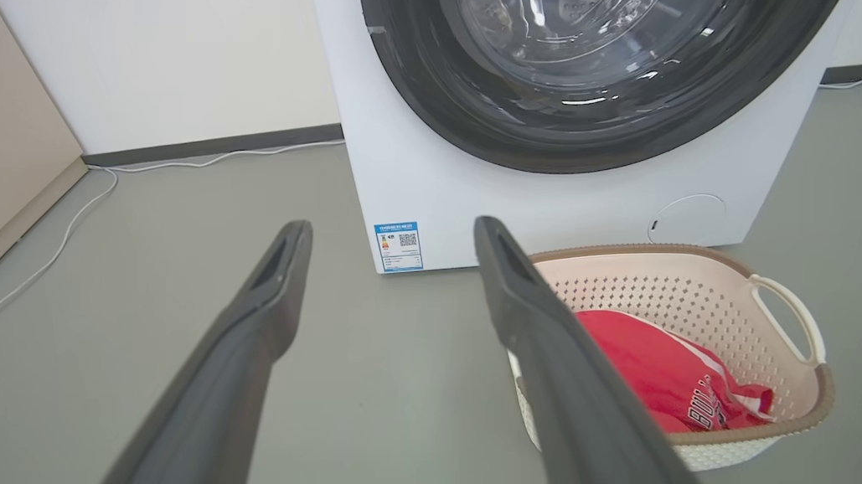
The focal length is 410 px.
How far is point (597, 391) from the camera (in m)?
0.060
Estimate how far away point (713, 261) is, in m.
0.504
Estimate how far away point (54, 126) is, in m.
1.205
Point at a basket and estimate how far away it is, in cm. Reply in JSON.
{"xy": [681, 285], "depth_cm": 54.3}
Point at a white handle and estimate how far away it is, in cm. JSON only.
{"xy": [759, 281], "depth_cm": 45.4}
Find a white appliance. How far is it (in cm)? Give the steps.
Location: (580, 26)
Opposite edges: (332, 76), (821, 76)
Size in the image = 821 - 332 = 489 px
Physical size ≈ 60.9 cm
Distance = focal length · physical size / size in the image = 410 · 60.9 / 489 = 51.1 cm
